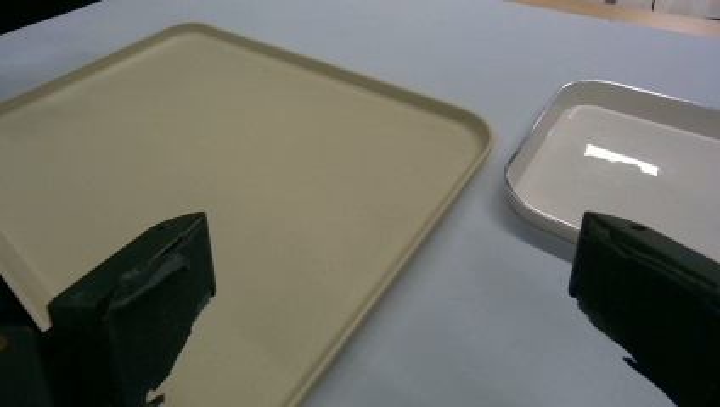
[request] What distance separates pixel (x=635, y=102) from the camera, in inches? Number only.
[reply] 10.4
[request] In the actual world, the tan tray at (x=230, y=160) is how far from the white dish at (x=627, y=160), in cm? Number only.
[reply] 27.1
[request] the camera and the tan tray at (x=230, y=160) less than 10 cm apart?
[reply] no
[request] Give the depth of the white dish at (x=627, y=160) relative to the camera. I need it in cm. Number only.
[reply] 24.1
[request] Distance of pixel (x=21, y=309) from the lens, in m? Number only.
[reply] 0.198
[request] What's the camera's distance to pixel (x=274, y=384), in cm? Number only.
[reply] 16.4
